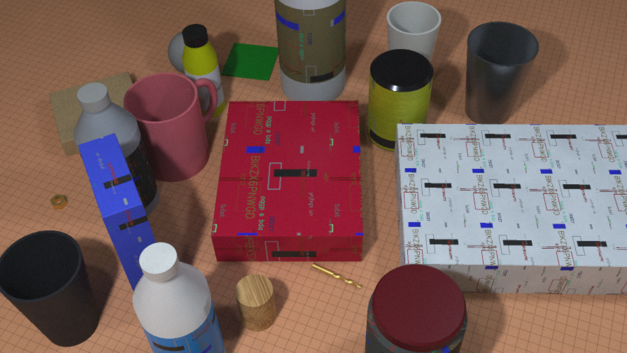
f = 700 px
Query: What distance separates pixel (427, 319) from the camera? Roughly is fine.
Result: 603 mm
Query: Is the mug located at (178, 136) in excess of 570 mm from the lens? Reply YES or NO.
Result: YES
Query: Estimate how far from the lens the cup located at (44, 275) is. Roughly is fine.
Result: 713 mm
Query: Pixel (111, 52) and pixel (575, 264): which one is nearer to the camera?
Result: pixel (575, 264)
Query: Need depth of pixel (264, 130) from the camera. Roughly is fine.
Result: 842 mm
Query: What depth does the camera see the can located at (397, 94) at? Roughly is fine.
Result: 802 mm
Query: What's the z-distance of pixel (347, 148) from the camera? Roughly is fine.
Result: 820 mm
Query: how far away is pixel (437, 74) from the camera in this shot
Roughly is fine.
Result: 972 mm
